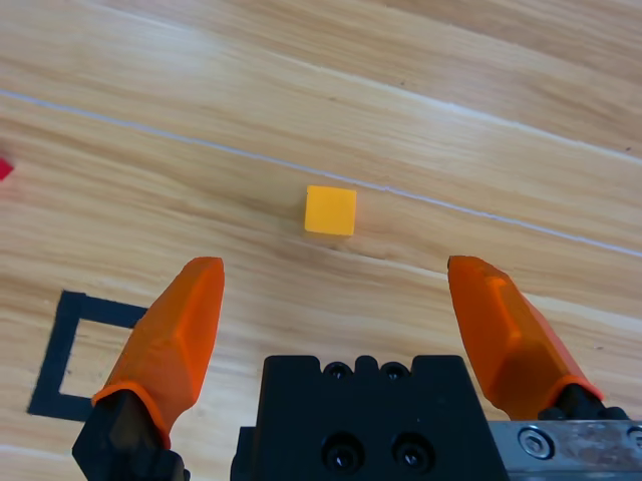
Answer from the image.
From this vantage point, how far off is the surface at [59, 168]?
A) 23.6 inches B) 7.5 inches C) 4.2 inches D) 13.3 inches
Answer: D
In the actual world, the black tape rectangle at [100, 306] is how far from the surface at [59, 168]?
A) 12.6 inches B) 7.9 inches C) 20.1 inches D) 4.9 inches
Answer: D
Guess how far the surface at [66, 327] is from the lens.
A) 24.3 inches B) 12.9 inches C) 6.9 inches D) 3.7 inches
Answer: B
Which is the far one, the surface at [626, 464] or the surface at [94, 260]?
A) the surface at [94, 260] B) the surface at [626, 464]
Answer: A
For the surface at [290, 50] and the yellow cube at [330, 209], how much farther from the camera is the first?
A) 2.8 inches B) 1.9 inches
Answer: B
The black tape rectangle at [100, 306] is how far from the camera?
A) 101.3 inches B) 13.1 inches C) 51.3 inches D) 25.9 inches
Answer: B
